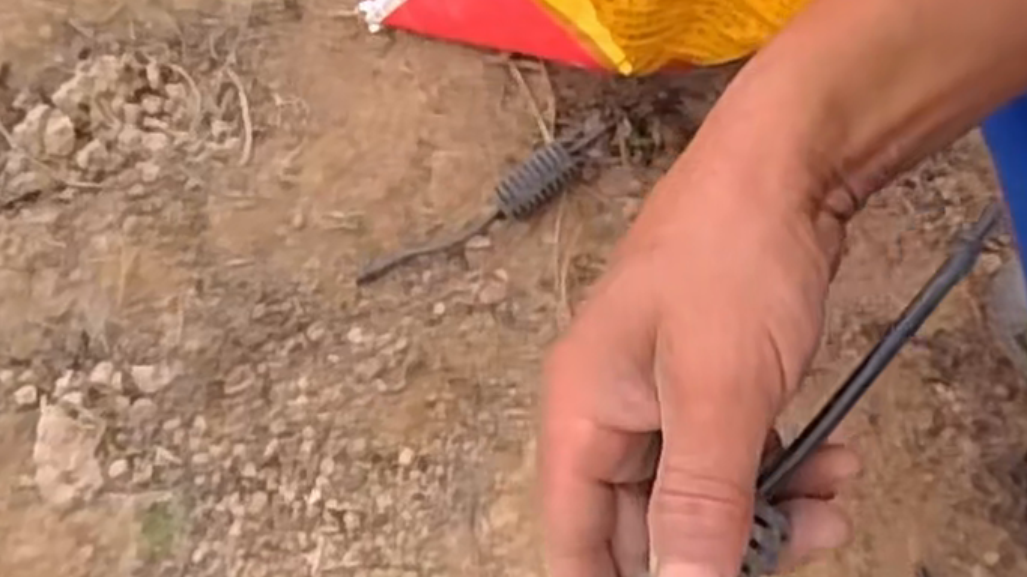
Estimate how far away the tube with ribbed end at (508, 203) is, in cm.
74.1
